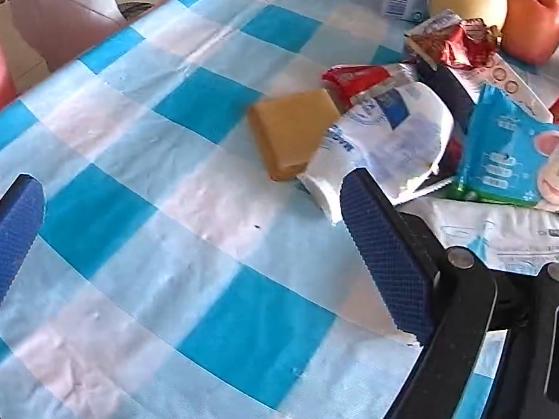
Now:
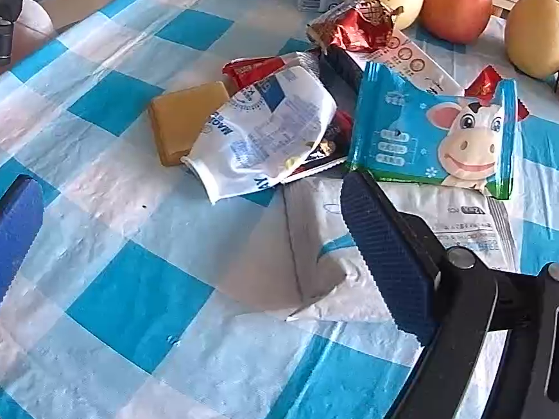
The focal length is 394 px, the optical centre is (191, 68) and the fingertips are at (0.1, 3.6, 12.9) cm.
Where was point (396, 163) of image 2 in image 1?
[500, 186]
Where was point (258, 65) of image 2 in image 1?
[359, 73]
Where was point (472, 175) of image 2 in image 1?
out of view
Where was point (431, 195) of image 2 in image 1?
[524, 217]
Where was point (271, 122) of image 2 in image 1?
[391, 140]
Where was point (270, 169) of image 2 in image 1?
[392, 189]
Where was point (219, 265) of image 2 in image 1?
[339, 289]
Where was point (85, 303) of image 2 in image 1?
[199, 338]
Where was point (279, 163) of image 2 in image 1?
[400, 183]
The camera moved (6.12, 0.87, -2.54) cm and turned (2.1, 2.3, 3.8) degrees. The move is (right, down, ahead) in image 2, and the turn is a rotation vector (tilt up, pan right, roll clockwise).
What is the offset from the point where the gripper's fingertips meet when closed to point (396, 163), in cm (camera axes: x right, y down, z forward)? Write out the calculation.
Same point in image 1: (500, 186)
Lens distortion: too large to triangulate
Estimated depth ≈ 20.2 cm
Right of the camera ≈ 11.9 cm
Down from the camera ≈ 5.5 cm
From the fingertips = (right, down, depth) - fingertips = (11.9, 5.5, 20.2) - (0.1, 3.6, 12.9) = (11.8, 1.9, 7.3) cm
If I closed now, would that point be between the fingertips? no
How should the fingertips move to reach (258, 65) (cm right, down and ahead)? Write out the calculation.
Same point in image 1: (359, 73)
Lens distortion: too large to triangulate
Estimated depth ≈ 29.8 cm
Right of the camera = (x - centre x) × depth / focal length = (258 - 191) × 29.8 / 394 = 5.1 cm
Down from the camera = (y - centre y) × depth / focal length = (65 - 68) × 29.8 / 394 = -0.2 cm
From the fingertips = (right, down, depth) - fingertips = (5.1, -0.2, 29.8) - (0.1, 3.6, 12.9) = (5.0, -3.8, 16.9) cm
If I closed now, would that point be between the fingertips? no
